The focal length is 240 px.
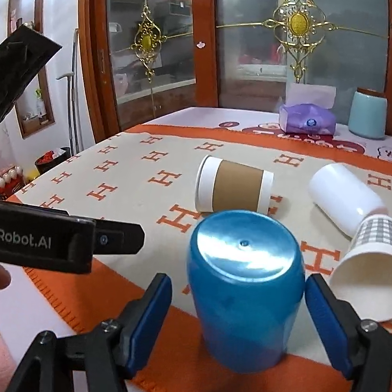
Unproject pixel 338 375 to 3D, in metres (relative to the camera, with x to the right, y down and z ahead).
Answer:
(0.096, 0.129, 0.114)

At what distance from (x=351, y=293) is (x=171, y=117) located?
76.4 centimetres

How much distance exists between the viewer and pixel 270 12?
61.1 centimetres

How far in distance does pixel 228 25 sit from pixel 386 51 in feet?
1.790

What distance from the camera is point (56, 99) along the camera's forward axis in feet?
4.629

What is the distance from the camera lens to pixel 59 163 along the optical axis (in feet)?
4.271

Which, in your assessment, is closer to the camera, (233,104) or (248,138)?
(248,138)

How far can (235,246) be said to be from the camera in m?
0.111

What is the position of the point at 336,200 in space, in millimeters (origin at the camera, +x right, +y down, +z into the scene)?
(155, 3, 234)

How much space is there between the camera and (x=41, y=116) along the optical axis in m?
1.394

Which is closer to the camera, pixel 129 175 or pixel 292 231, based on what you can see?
pixel 292 231

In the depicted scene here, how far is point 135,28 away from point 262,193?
1210 millimetres

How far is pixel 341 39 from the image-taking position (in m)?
0.533

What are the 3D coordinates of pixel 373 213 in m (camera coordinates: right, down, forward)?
(0.179, 0.015, 0.197)

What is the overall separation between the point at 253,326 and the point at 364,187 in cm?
21.8

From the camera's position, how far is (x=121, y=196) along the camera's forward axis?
372 mm

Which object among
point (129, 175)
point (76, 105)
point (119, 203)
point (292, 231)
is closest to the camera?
point (292, 231)

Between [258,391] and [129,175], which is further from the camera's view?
[129,175]

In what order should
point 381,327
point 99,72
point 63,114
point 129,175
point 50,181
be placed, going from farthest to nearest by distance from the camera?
point 63,114 → point 99,72 → point 50,181 → point 129,175 → point 381,327

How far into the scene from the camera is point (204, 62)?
32.19 inches

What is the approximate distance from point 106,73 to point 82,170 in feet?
3.128

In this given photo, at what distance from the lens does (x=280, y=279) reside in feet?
0.306

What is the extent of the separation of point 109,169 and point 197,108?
53.9cm
